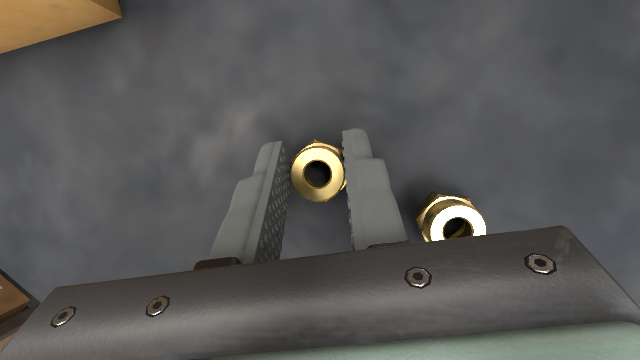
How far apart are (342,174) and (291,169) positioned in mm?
23

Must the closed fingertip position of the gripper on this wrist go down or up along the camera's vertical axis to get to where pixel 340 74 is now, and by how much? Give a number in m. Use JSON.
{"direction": "up", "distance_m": 0.040}

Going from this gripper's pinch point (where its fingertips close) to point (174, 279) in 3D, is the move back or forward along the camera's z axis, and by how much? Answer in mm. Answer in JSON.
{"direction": "back", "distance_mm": 83}

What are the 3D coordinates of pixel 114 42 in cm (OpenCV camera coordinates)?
(-10.8, -7.2, 17.0)

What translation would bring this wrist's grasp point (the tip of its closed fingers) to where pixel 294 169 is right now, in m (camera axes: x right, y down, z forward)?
(-0.010, 0.008, -0.007)

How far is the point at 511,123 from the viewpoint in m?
0.157

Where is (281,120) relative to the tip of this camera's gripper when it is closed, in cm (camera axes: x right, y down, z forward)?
(-1.8, -1.8, 1.5)

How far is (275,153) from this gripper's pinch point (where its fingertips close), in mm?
22

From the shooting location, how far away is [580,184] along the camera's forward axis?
0.158m

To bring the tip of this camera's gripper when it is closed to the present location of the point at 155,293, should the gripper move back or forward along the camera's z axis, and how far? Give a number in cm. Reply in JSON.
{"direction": "back", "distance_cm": 8.5}

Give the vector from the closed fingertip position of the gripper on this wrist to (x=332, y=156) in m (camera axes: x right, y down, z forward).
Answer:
(0.007, 0.002, -0.009)

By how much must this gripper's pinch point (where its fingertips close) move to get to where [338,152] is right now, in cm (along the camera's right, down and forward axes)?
(1.1, -0.1, 0.2)

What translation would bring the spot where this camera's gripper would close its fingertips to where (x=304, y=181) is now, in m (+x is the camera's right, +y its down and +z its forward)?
(-0.005, 0.013, -0.007)

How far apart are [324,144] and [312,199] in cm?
2.8

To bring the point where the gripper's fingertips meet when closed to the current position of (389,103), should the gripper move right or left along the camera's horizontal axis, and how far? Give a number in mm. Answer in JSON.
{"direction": "right", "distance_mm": 36}

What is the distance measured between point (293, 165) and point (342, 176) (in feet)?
0.074

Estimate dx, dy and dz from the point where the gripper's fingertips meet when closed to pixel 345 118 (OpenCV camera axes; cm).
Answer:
(1.5, -1.9, 1.2)

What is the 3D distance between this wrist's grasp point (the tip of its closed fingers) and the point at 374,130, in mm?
34

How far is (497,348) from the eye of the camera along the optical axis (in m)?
0.045

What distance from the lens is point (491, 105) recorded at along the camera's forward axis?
15.7cm
